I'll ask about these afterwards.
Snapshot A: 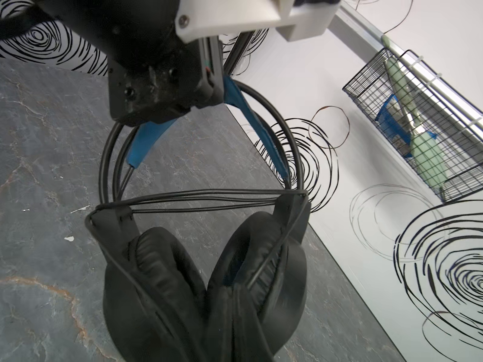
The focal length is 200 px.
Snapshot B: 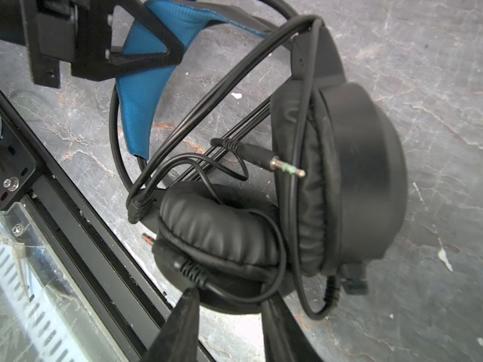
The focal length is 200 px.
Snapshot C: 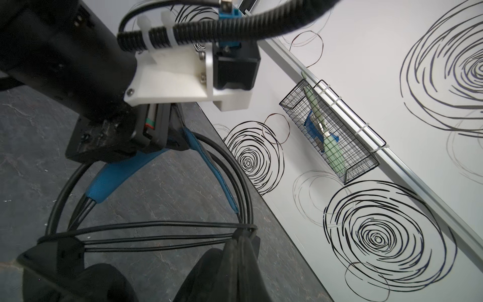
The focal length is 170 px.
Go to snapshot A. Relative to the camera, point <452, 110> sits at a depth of 438 mm.
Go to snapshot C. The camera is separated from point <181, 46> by 100 mm.
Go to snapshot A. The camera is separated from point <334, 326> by 471 mm.
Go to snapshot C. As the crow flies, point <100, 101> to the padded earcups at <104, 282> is 137 mm.
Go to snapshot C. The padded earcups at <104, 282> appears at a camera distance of 139 mm.
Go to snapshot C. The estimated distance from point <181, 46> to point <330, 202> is 671 mm.
